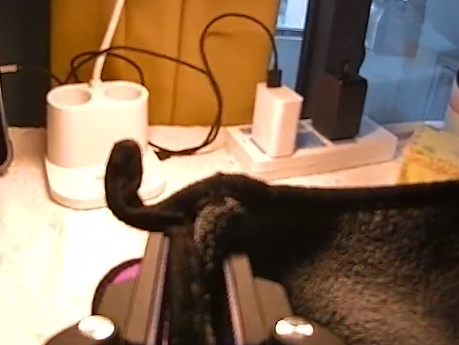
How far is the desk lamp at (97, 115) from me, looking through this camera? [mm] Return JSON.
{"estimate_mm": 349}
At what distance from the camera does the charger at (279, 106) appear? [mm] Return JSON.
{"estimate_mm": 363}
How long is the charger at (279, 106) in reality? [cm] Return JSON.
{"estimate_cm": 6.8}
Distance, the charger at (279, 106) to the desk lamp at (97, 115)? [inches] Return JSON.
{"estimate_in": 6.2}
